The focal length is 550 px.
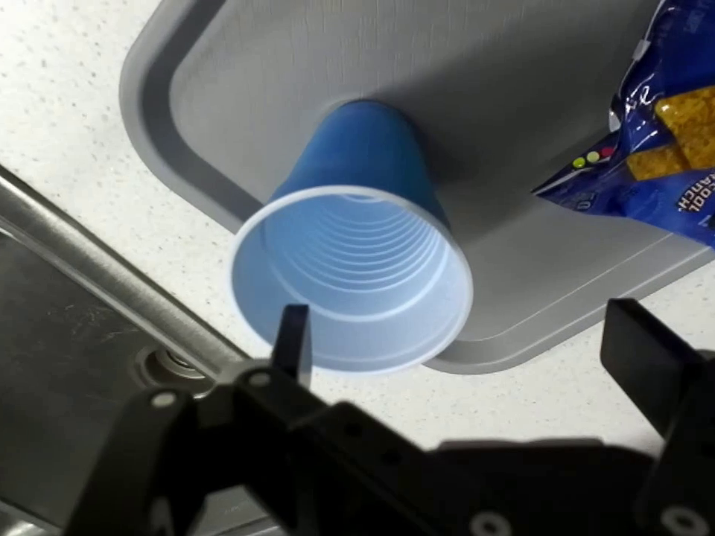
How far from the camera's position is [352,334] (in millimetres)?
218

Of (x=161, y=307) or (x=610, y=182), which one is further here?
(x=161, y=307)

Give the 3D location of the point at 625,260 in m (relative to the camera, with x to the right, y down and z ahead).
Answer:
(0.154, -0.004, 0.315)

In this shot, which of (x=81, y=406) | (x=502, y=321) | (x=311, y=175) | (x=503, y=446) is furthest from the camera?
(x=81, y=406)

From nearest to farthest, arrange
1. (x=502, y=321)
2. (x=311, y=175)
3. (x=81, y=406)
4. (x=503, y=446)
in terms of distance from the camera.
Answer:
(x=503, y=446) < (x=311, y=175) < (x=502, y=321) < (x=81, y=406)

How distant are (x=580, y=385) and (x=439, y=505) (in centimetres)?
35.5

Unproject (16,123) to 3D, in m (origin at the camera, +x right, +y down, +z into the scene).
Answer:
(-0.181, -0.077, 0.289)

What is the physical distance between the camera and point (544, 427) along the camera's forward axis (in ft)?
1.40

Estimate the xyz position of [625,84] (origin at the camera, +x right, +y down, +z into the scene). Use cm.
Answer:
(11.4, -7.8, 23.4)

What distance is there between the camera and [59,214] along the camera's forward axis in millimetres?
327

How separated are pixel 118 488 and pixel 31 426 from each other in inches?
20.93

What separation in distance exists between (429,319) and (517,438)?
0.27 metres

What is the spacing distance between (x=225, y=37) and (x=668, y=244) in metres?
0.26

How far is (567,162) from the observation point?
0.28m

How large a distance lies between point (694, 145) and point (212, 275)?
10.59 inches

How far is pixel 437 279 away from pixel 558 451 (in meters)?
0.12

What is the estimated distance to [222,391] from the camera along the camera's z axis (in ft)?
0.39

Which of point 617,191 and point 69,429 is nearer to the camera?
point 617,191

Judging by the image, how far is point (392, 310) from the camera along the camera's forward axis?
0.22 meters

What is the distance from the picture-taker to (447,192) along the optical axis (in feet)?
0.98

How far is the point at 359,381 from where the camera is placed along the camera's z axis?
1.331 feet

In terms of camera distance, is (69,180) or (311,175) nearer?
(311,175)

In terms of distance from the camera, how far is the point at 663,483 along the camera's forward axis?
0.249 ft
